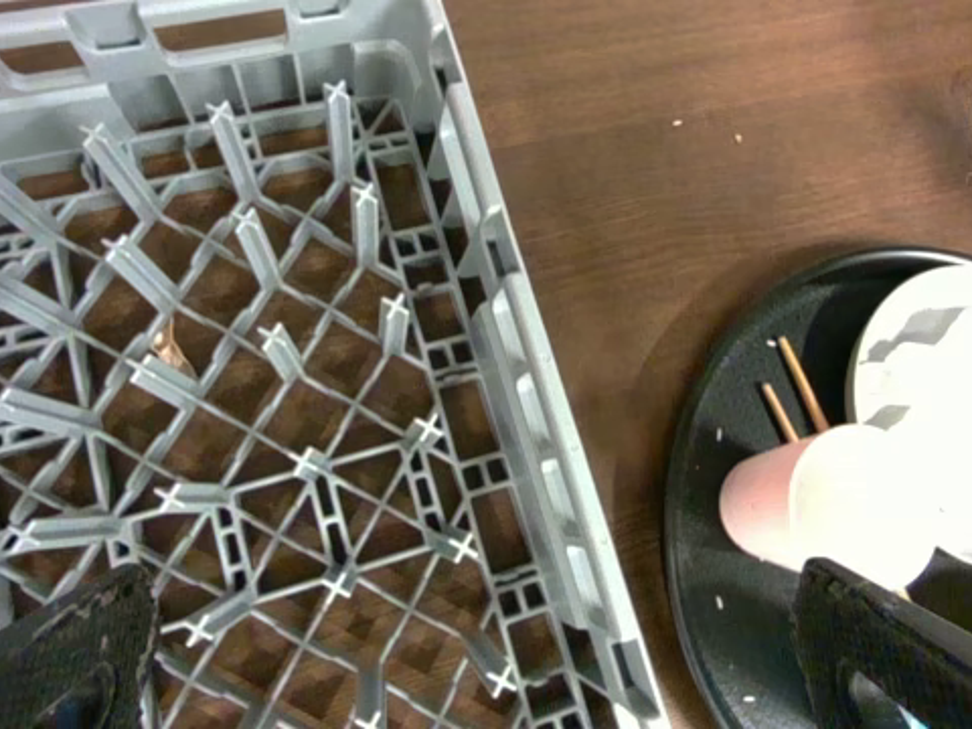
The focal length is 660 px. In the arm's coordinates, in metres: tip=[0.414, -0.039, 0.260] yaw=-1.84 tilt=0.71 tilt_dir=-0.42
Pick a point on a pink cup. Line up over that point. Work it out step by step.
Pink cup: pixel (823, 499)
Where the gripper would land: (412, 546)
Offset right in the image ≈ 0.184 m
Offset up in the image ≈ 0.024 m
Image right, in the arm's axes = (cos(yaw), sin(yaw)) = (cos(-1.84), sin(-1.84)) = (-0.266, -0.964)
Image up, in the arm's axes = (-sin(yaw), cos(yaw)) = (0.964, -0.266)
Move = offset right · image right + offset up · image up = 0.184 · (-0.266, -0.964) + 0.024 · (0.964, -0.266) = (-0.026, -0.184) m
New position = tip + move = (0.414, -0.039) + (-0.026, -0.184) = (0.388, -0.223) m
Length of the move = √((-0.026)² + (-0.184)²) = 0.186 m
Already lined up (within 0.02 m)? 0.186 ≥ 0.02, so no
